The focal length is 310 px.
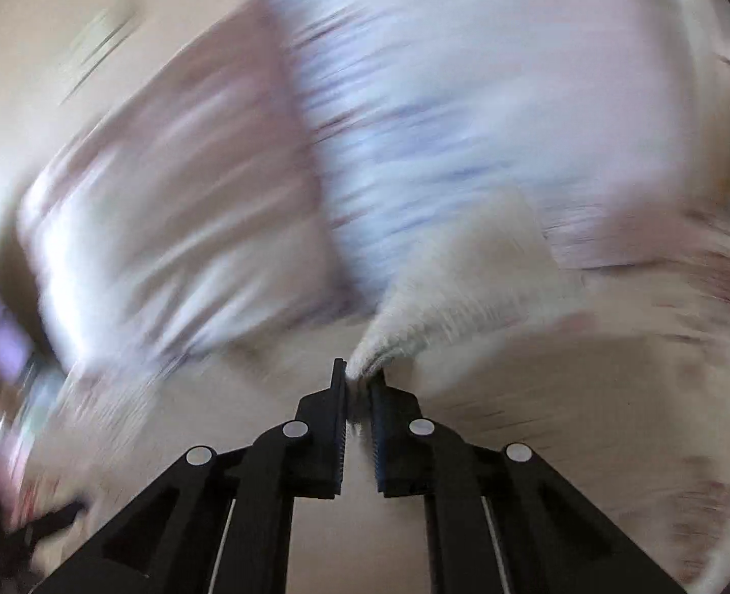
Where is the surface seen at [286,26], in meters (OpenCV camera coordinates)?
(-0.073, -0.258, 0.206)

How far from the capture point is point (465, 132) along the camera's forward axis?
21.4cm

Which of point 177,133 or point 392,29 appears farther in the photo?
point 177,133

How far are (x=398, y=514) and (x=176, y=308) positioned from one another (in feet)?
0.939

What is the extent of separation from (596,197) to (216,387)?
1.349 feet

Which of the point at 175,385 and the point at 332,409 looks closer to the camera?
the point at 332,409

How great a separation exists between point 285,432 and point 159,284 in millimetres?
281

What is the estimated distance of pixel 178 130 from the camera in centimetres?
21.7

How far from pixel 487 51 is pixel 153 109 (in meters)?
0.299

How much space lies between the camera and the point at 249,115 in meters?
0.229

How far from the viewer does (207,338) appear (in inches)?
12.10

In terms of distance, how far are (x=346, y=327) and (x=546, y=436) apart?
0.197 meters

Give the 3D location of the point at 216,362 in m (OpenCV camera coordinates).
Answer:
(-0.161, 0.072, 0.308)

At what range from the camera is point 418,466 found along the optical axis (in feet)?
0.221

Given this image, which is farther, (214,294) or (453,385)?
(214,294)

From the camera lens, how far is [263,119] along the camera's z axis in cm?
23.5

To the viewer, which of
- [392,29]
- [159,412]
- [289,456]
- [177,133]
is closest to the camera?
[289,456]

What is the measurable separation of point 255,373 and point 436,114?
0.283m

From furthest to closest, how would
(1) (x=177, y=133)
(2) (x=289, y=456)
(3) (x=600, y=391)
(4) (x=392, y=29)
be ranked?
(1) (x=177, y=133)
(4) (x=392, y=29)
(3) (x=600, y=391)
(2) (x=289, y=456)

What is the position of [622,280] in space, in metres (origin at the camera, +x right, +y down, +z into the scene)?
(0.258, -0.014, 0.232)

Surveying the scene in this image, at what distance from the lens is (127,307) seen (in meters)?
0.281

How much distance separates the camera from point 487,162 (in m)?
0.222

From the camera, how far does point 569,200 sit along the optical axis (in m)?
0.226
